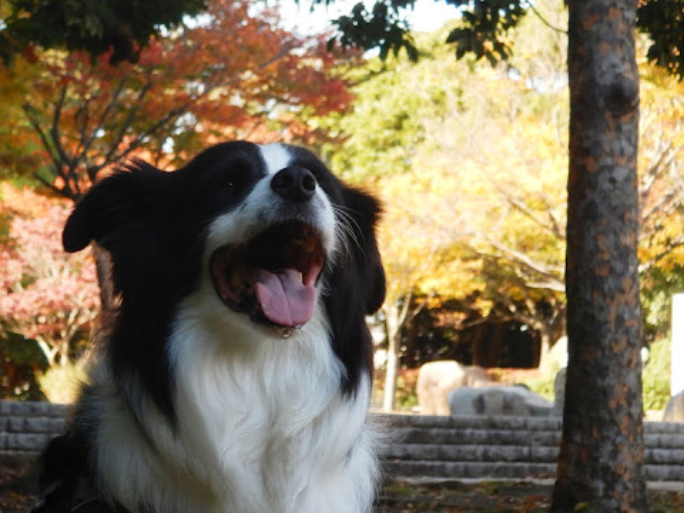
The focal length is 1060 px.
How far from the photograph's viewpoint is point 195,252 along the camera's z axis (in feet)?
8.10

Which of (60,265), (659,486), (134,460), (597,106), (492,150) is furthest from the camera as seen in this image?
(492,150)

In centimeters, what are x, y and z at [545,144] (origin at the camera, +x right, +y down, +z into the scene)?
(361, -199, 1885)

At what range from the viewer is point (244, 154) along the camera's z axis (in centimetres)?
255

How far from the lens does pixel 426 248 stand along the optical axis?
69.4ft

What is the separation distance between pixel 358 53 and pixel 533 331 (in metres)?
15.5

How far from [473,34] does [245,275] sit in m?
6.24

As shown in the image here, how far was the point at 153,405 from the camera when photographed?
2392 mm

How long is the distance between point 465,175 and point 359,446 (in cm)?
1750

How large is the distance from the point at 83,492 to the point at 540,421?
9.17 metres

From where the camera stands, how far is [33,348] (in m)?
17.4

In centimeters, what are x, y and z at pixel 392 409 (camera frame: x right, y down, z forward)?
(108, 327, 2253)

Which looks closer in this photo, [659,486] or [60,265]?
[659,486]

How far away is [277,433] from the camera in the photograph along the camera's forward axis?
97.2 inches

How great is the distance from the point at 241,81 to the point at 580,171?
7.16 m

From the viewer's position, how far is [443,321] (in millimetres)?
26823

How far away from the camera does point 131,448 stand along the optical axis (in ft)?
7.97

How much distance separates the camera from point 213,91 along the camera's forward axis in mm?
12791

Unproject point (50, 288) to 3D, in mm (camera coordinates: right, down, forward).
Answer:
(-4172, 459, 15057)

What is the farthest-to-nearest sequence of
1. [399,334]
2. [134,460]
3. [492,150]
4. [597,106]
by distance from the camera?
1. [399,334]
2. [492,150]
3. [597,106]
4. [134,460]

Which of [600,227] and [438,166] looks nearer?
[600,227]

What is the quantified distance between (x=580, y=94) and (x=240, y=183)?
382 cm
